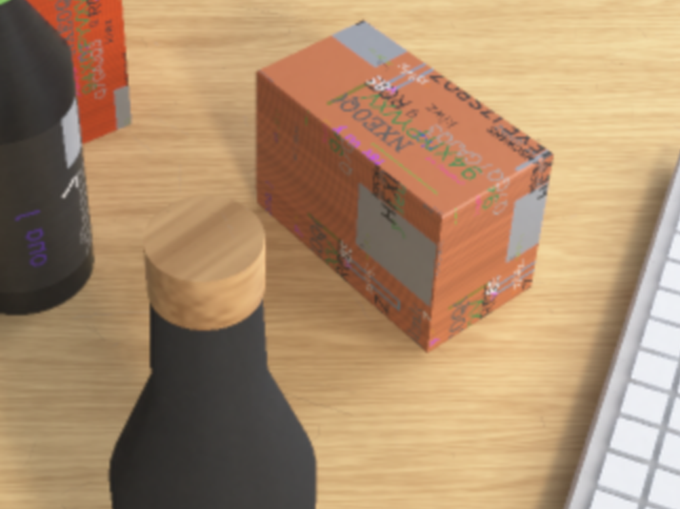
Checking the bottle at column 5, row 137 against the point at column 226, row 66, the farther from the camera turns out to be the point at column 226, row 66.
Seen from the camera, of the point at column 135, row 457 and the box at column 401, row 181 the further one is the box at column 401, row 181.
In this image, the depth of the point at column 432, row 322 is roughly 621 millimetres.
